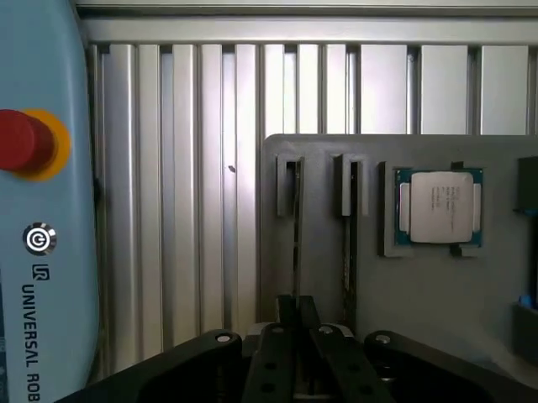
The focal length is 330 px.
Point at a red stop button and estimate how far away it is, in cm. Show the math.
Location: (27, 140)
Endpoints: (27, 115), (27, 171)
Apparent size = 171 - 115 = 56 px
Physical size ≈ 2.7 cm
Depth = focal length · physical size / apparent size = 330 · 2.7 / 56 = 15.9 cm
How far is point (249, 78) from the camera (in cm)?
21.3
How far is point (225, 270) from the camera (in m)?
0.219
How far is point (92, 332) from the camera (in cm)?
18.1
